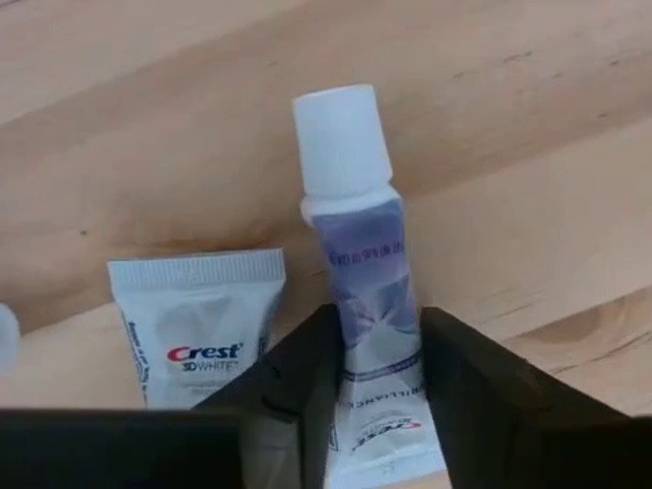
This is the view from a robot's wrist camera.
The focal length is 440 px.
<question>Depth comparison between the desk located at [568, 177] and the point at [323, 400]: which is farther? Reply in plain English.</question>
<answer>In terms of distance to the camera, between the desk located at [568, 177] and the point at [323, 400] the larger belongs to the desk located at [568, 177].</answer>
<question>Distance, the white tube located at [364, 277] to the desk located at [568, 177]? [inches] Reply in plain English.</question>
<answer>Measured in 3D, the distance from the white tube located at [364, 277] to the desk located at [568, 177] is 2.3 inches.</answer>
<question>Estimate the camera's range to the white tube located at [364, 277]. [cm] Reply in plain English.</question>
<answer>From where the picture was taken, the white tube located at [364, 277] is about 8.5 centimeters away.</answer>
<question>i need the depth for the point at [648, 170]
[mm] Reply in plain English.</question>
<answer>Seen from the camera, the point at [648, 170] lies at a depth of 102 millimeters.</answer>
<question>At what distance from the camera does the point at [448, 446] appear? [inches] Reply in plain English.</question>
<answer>In camera coordinates, the point at [448, 446] has a depth of 3.3 inches.</answer>
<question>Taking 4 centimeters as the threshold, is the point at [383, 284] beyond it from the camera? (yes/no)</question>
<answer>yes</answer>
